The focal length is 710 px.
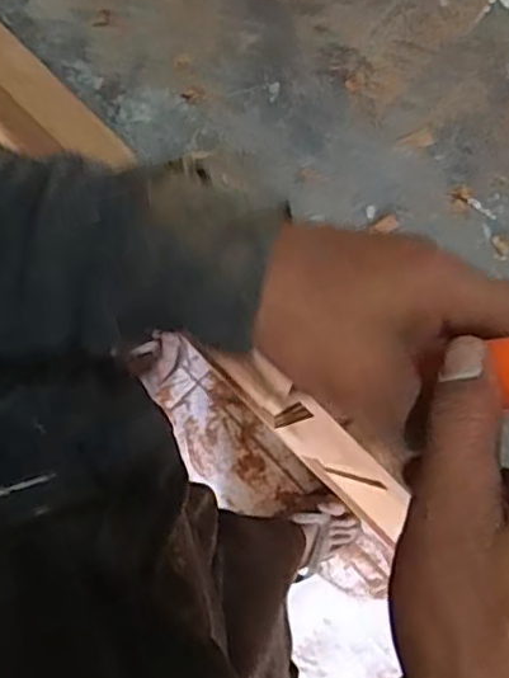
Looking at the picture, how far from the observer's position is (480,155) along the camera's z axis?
533mm

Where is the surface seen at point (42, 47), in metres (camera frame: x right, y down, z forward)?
(-0.175, -0.240, 0.567)

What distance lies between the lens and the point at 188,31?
55.5 cm

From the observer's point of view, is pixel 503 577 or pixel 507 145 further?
pixel 507 145

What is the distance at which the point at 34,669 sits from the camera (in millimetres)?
305

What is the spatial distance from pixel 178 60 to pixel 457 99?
22.8cm

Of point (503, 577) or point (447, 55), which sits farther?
point (447, 55)

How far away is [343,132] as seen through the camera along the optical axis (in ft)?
1.78

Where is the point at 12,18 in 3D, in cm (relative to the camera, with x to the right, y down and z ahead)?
(-20.2, -26.6, 57.1)

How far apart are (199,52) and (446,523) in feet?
1.48

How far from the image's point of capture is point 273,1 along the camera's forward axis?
553mm

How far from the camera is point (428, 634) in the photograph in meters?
0.21

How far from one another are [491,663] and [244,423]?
1141 millimetres

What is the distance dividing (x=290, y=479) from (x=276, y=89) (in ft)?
2.99

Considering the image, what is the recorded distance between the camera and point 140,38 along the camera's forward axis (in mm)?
556

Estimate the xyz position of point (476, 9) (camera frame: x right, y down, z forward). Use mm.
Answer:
(183, -271, 539)

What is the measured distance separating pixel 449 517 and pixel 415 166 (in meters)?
0.38

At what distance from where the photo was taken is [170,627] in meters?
0.35

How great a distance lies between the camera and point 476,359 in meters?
0.24

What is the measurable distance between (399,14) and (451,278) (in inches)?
15.03
